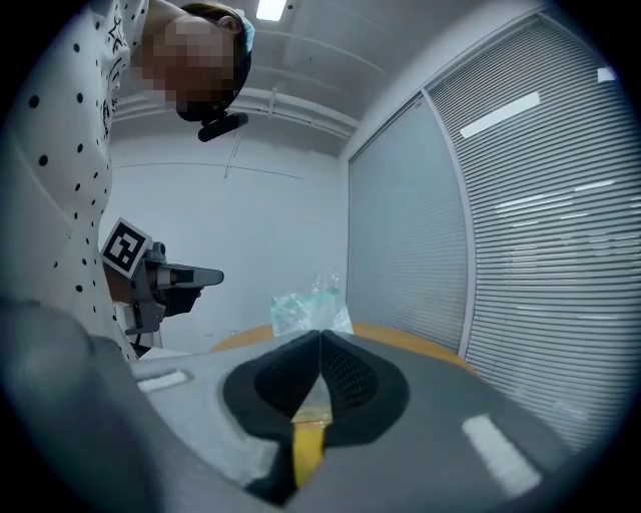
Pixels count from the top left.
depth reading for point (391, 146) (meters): 1.08
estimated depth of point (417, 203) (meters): 0.86
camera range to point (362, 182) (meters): 1.46
